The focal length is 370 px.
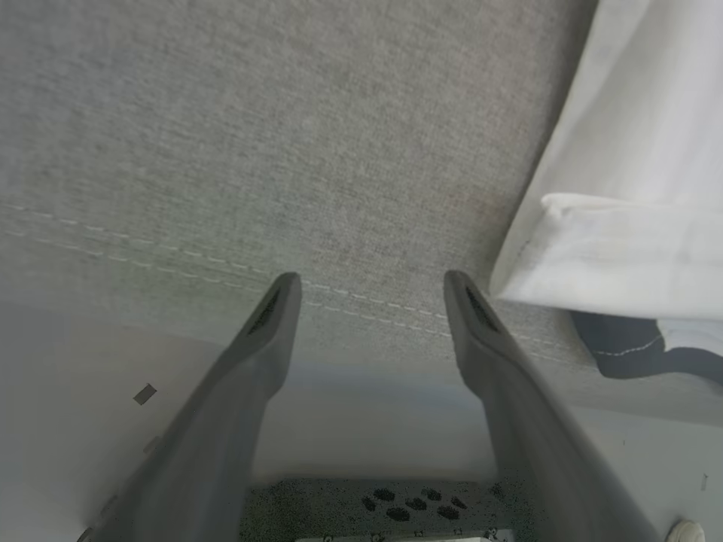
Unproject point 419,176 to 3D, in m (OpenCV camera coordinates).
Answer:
(0.022, -0.036, 0.137)

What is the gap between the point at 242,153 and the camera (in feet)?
0.396

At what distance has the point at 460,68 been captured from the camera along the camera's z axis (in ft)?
0.428

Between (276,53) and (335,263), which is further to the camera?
(335,263)

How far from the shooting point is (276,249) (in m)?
0.132

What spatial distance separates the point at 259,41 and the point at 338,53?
0.025 metres

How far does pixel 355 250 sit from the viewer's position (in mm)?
140

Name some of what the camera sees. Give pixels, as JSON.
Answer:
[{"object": "garment", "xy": [691, 150]}]

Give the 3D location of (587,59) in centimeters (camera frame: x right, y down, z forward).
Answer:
(8.7, -8.1, 13.6)

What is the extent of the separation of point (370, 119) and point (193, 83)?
58mm

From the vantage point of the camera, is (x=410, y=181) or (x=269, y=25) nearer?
(x=269, y=25)

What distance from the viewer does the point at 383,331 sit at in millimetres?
137

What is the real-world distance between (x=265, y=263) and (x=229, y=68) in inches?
2.51

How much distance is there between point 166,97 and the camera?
110mm

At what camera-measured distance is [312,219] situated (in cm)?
13.3

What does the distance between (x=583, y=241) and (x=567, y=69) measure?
0.070 metres

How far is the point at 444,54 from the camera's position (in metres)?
0.128
